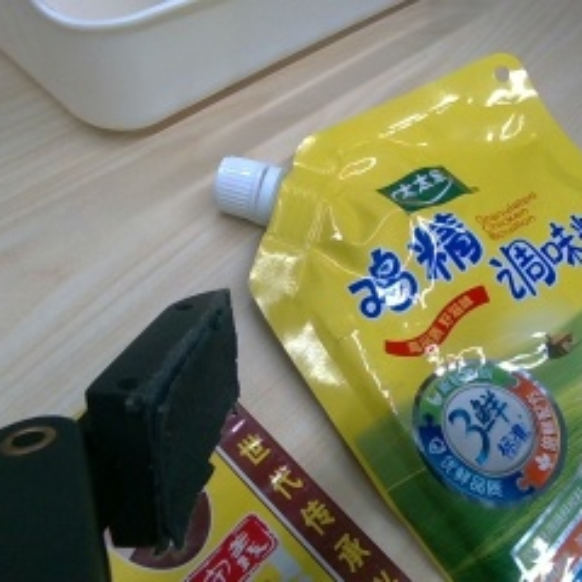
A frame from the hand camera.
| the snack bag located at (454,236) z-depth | 177 mm |
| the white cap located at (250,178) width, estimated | 20 mm |
